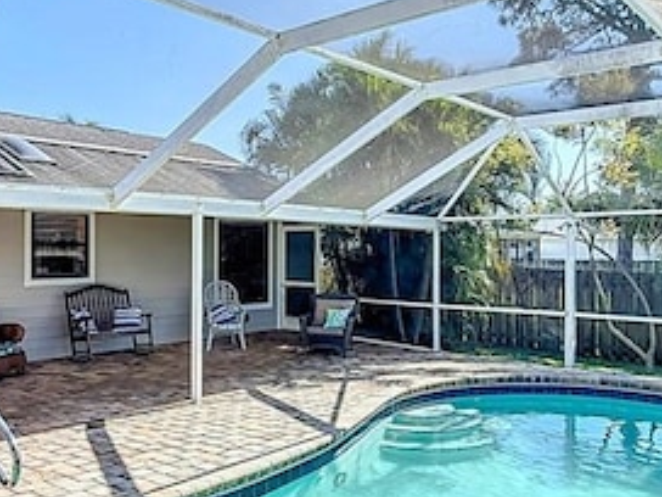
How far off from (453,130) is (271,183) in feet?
8.82

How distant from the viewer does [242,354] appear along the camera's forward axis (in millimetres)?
12459

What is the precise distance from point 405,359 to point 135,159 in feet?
18.5

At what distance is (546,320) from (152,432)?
26.0 ft

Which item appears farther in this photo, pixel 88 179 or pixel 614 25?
pixel 88 179

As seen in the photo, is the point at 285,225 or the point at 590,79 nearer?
the point at 590,79

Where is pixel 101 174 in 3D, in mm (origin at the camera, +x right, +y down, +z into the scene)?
(-2979, -954, 9067)

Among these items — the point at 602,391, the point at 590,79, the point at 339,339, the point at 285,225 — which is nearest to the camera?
the point at 590,79

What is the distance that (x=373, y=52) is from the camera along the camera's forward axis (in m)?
7.16

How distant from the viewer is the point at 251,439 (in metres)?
7.28

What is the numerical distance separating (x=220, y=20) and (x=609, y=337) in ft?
30.5

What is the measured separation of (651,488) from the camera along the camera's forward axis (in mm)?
7559

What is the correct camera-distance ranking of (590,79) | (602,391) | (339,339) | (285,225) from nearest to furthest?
(590,79) → (602,391) → (339,339) → (285,225)

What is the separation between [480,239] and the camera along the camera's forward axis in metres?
13.5

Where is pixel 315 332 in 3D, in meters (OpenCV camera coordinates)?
(-0.31, 1.47, 12.67)

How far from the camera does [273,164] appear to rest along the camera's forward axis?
9.59 meters

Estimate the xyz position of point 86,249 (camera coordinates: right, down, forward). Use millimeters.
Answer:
(-4125, 23, 11808)

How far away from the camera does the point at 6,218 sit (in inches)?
417

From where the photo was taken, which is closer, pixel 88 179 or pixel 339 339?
pixel 88 179

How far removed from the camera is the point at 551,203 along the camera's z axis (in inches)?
481

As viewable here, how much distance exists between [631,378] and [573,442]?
2271 millimetres

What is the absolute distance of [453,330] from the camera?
13709 mm

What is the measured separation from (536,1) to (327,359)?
7.60 meters
